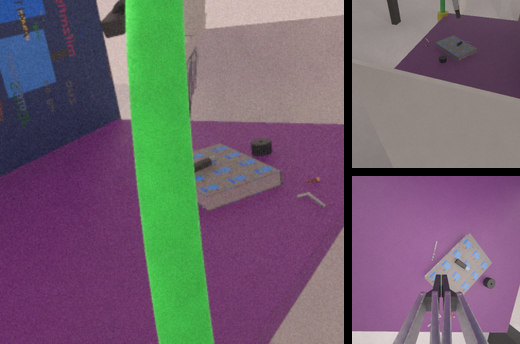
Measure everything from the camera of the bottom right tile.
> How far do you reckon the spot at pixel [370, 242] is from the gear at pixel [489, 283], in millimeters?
about 412 mm
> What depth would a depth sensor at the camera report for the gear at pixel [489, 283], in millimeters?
about 322 mm
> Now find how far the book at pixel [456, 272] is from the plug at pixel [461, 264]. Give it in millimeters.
about 34 mm
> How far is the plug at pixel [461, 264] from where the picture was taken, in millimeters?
about 277 mm
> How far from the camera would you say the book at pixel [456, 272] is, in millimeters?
about 292 mm
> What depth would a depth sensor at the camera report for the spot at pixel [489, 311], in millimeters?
about 362 mm
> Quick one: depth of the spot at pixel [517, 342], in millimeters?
about 1104 mm
